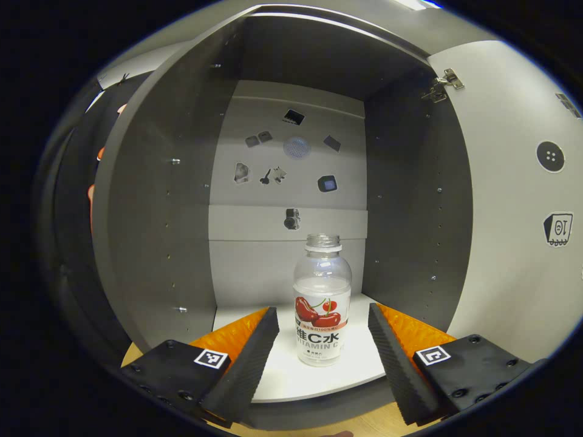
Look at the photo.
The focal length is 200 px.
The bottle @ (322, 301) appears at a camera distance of 17.6 cm.
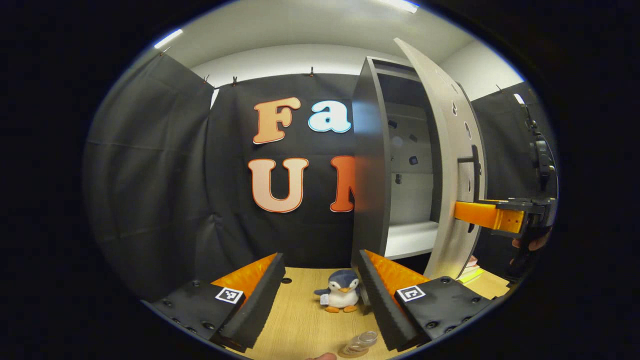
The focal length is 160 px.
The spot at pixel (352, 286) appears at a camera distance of 39.2 cm.
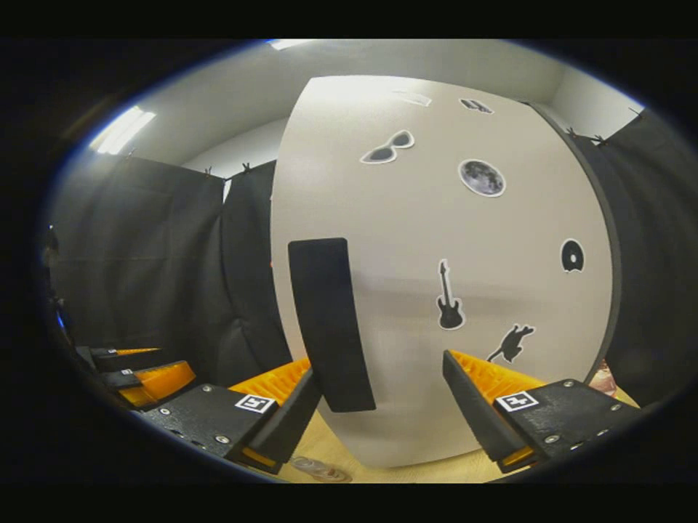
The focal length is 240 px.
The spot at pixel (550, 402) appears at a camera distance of 4.7 cm.
